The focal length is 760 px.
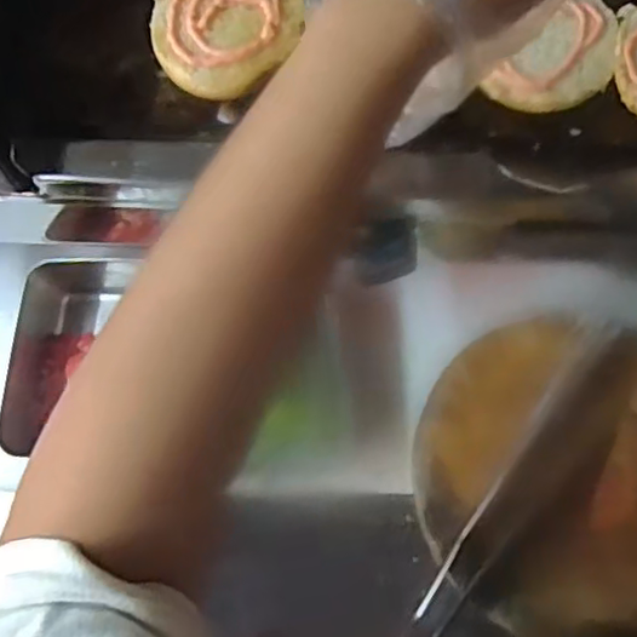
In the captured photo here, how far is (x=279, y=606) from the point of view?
0.518m

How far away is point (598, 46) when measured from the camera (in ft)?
1.338

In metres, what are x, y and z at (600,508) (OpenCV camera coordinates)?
(0.160, 0.106, 0.443)

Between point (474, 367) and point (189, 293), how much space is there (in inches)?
12.97

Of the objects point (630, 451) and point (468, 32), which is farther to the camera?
point (630, 451)

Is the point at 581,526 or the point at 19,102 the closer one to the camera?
the point at 19,102

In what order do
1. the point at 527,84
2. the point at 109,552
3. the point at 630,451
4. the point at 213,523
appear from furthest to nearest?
the point at 630,451 > the point at 527,84 > the point at 213,523 > the point at 109,552

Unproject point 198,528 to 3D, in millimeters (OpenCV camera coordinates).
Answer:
(-37, 63, 240)

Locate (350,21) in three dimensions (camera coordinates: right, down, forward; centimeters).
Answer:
(1.0, -9.5, 23.1)

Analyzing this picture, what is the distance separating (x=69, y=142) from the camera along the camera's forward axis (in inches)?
16.92

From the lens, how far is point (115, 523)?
220 millimetres

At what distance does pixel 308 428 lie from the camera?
533 mm

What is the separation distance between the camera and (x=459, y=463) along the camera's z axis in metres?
0.496

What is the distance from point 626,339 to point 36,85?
1.187 ft

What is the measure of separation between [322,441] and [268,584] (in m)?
0.097

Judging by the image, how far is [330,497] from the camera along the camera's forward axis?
0.527 meters

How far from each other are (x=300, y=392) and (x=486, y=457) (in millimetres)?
131

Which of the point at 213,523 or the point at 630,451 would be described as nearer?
the point at 213,523

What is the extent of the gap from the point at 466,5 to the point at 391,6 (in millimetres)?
25

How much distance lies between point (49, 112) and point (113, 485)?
268mm

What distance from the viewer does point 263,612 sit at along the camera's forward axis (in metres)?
0.517

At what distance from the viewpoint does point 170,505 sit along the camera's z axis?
22.8cm

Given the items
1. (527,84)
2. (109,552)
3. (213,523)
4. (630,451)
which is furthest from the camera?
(630,451)
